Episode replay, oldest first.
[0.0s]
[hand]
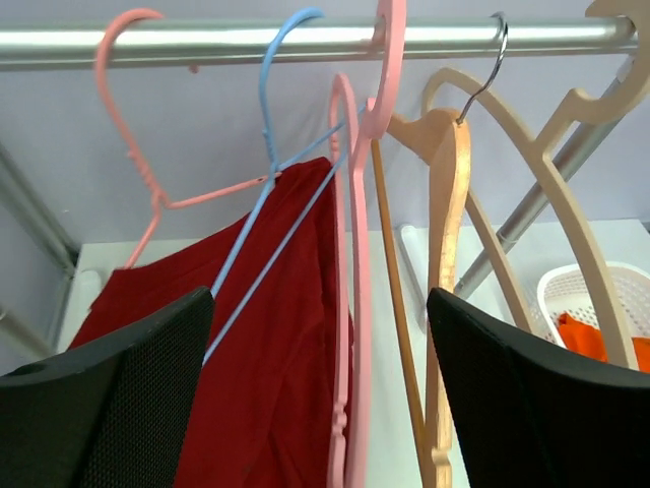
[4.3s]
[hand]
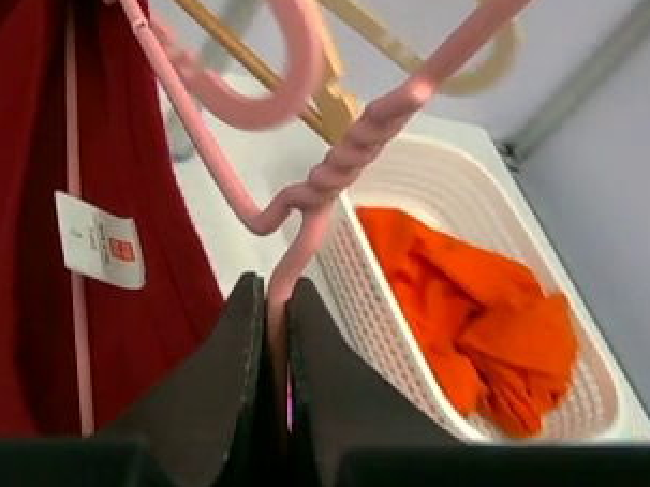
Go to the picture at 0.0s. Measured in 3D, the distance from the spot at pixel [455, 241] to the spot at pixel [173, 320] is 20.6 centimetres.
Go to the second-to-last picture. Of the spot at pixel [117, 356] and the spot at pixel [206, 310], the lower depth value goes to the spot at pixel [117, 356].
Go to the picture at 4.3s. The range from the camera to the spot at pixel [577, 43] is 108.5 centimetres.
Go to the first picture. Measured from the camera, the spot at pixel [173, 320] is 11.1 centimetres away.
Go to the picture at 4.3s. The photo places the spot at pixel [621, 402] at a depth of 78.0 centimetres.
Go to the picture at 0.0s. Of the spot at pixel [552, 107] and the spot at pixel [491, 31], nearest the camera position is the spot at pixel [491, 31].
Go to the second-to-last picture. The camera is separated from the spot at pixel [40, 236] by 58.2 centimetres.
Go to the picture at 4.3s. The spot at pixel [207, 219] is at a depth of 77.2 centimetres.
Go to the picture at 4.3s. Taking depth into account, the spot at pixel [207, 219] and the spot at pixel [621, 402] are 41.3 centimetres apart.
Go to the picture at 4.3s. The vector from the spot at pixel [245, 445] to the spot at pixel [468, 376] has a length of 68.0 centimetres.
